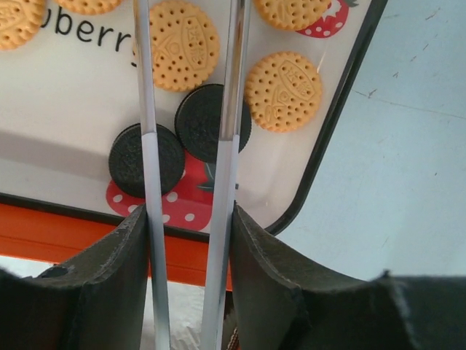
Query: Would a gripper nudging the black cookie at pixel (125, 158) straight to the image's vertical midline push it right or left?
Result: right
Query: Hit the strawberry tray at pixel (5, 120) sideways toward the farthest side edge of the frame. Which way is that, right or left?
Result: right
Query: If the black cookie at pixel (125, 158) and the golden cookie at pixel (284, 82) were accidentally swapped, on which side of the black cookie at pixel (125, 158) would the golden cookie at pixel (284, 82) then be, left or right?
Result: left
